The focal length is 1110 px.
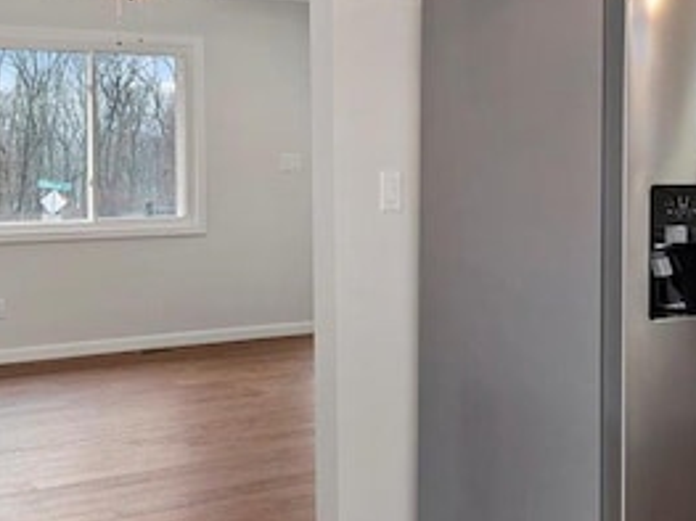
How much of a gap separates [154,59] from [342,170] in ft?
15.3

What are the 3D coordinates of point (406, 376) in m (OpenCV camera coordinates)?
(0.17, 0.34, 3.33)

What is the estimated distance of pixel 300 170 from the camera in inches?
316

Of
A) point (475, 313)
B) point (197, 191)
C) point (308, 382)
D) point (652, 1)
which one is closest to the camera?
point (652, 1)

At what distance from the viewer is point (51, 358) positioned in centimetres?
710

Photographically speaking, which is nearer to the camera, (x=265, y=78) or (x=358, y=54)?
(x=358, y=54)

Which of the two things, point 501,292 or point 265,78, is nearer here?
point 501,292

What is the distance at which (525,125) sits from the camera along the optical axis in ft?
9.32

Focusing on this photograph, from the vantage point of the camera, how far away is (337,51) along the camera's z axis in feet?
10.3

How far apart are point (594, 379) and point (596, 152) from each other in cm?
54

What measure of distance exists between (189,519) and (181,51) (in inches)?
168

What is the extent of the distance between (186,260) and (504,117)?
495 cm

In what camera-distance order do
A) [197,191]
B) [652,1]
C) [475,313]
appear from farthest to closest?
[197,191] → [475,313] → [652,1]

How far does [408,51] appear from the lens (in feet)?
10.7

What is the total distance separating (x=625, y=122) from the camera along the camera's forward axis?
2.58 m

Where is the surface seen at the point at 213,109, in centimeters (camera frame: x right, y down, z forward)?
(-94, -105, 763)

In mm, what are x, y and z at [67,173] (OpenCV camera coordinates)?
(-1854, -581, 7258)

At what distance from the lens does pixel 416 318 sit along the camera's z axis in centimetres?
333

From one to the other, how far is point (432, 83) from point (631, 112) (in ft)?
2.48

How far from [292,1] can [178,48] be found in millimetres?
922

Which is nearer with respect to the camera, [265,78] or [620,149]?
[620,149]

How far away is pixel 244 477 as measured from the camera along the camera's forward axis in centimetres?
449

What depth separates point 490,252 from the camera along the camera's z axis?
299cm
